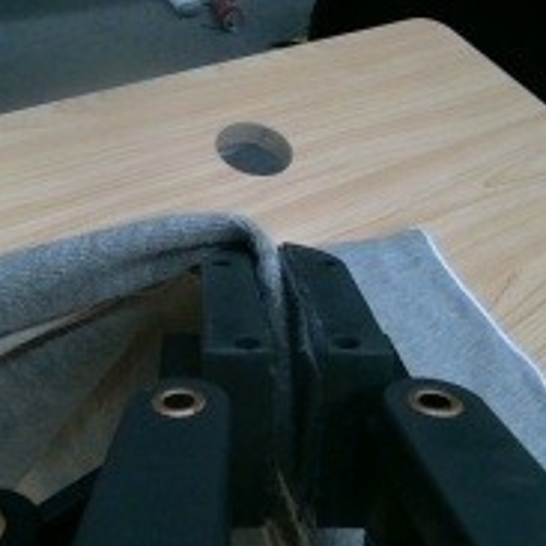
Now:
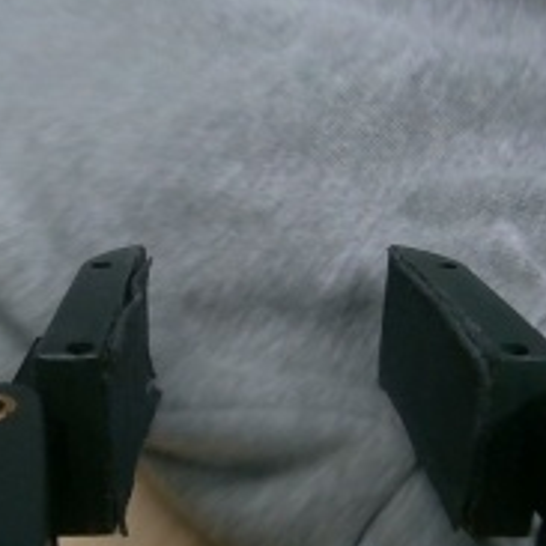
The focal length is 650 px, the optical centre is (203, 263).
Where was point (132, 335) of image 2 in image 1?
on the gripper
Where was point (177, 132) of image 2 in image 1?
out of view
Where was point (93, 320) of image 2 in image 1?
on the gripper
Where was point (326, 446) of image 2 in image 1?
out of view
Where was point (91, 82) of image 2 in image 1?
out of view
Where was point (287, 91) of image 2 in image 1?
out of view
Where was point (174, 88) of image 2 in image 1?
out of view
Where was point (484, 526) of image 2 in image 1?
on the gripper
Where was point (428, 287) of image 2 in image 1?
on the gripper
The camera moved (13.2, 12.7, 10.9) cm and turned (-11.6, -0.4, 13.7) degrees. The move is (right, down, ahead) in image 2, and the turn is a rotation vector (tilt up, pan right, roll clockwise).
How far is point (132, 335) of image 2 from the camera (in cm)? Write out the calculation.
In image 1: it moves with the camera, so can't triangulate
Estimated depth ≈ 8.4 cm
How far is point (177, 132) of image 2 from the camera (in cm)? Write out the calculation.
In image 1: out of view, so can't triangulate
Estimated depth ≈ 13.1 cm
